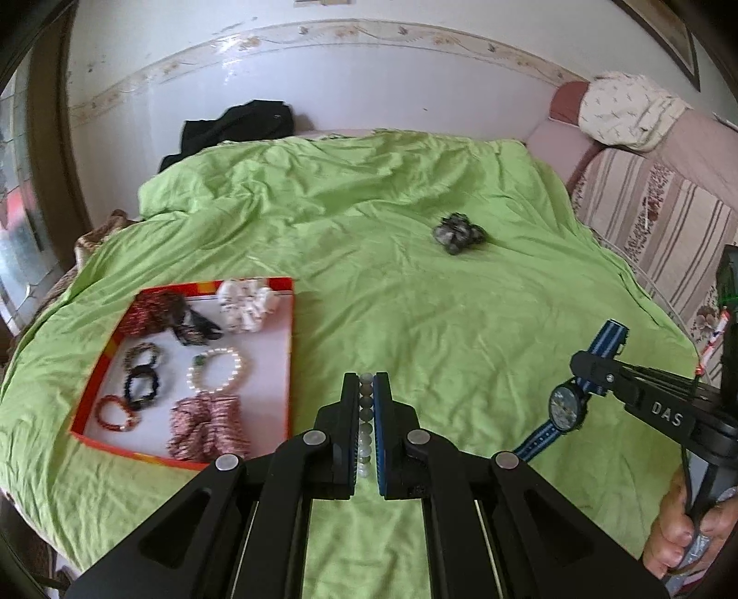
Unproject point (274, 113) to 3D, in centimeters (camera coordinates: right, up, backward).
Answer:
(-26.0, 54.8, -62.7)

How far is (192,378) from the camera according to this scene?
0.27 metres

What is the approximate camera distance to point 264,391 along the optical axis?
273 millimetres

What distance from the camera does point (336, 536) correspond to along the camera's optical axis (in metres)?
0.17

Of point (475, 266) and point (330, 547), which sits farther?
point (475, 266)

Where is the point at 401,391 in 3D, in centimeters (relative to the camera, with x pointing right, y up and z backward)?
(3.6, -8.7, -28.7)

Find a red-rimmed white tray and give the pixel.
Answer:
[285,349]

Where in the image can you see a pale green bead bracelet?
[366,415]

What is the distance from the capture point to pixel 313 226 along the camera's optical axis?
0.54 metres

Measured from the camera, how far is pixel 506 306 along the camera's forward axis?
397 millimetres

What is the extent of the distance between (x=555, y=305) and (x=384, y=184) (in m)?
0.41

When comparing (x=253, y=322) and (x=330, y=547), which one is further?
(x=253, y=322)

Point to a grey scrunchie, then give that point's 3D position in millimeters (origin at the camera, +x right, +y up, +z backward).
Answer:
[458,234], at (170, 139, -499)

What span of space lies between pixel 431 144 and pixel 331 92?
0.38m

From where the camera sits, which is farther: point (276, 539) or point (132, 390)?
point (132, 390)

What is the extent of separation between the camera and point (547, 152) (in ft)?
2.19

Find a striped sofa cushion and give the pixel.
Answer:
[655,208]

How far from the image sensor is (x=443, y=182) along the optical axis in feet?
1.89

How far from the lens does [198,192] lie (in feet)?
1.80

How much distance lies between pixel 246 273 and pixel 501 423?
42.0 centimetres

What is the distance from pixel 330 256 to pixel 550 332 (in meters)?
0.38

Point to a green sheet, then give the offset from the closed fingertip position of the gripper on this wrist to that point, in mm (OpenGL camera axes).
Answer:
(415,300), offset (69, 46, -265)
